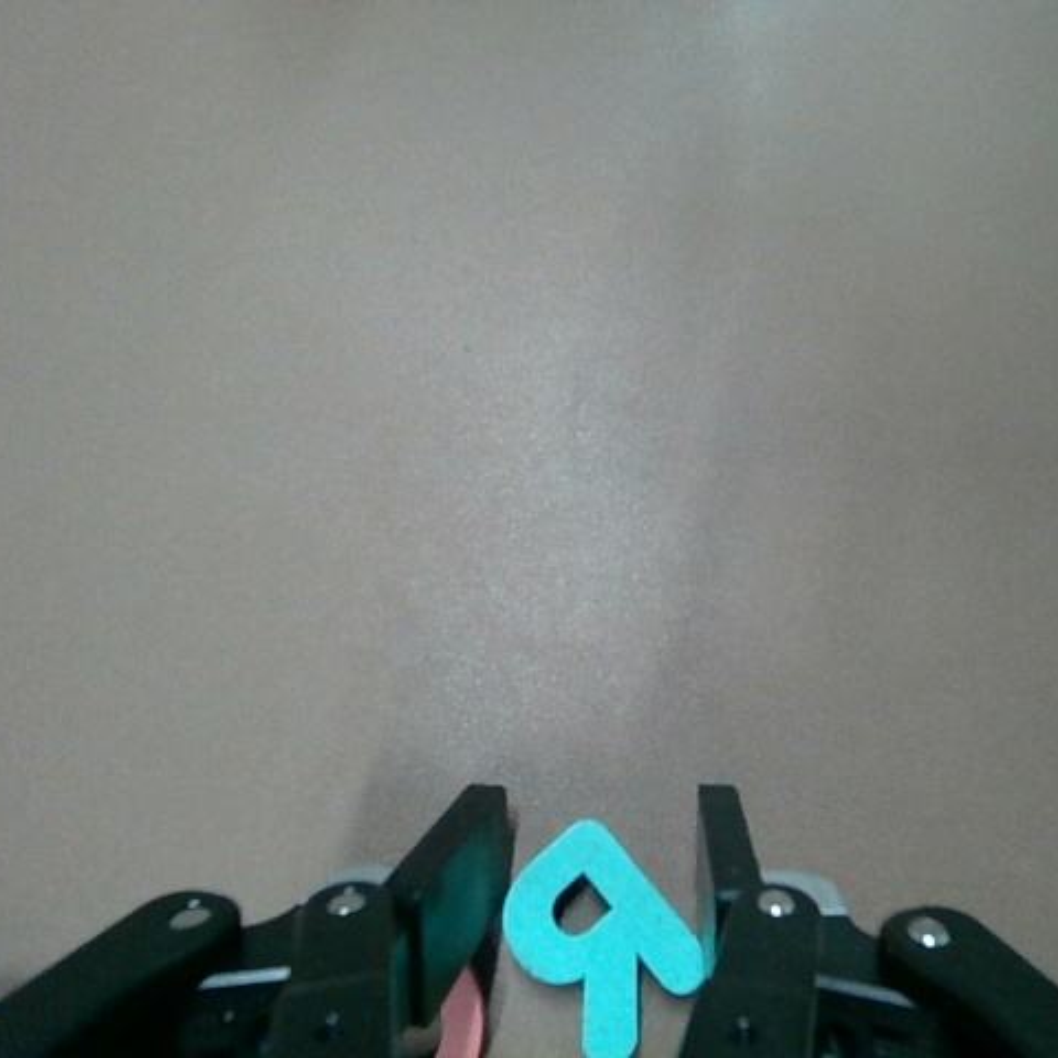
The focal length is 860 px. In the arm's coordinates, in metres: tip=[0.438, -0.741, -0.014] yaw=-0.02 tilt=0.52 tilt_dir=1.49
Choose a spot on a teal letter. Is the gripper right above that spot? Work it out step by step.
Teal letter: pixel (600, 937)
Spot straight below the gripper: (596, 861)
Error right in the image ≈ 0.001 m
Error up in the image ≈ -0.013 m
Image right, in the arm's axes = (cos(yaw), sin(yaw)) = (cos(-0.02), sin(-0.02)) = (1.000, -0.020)
Image up, in the arm's axes = (-sin(yaw), cos(yaw)) = (0.020, 1.000)
Move = error right × image right + error up × image up = 0.001 × (1.000, -0.020) + (-0.013) × (0.020, 1.000) = (0.001, -0.013) m
Target = tip + move = (0.438, -0.741) + (0.001, -0.013) = (0.439, -0.754) m
Distance to move = √(0.001² + (-0.013)²) = 0.013 m
Lined up (within 0.02 m)? 0.013 < 0.02, so yes
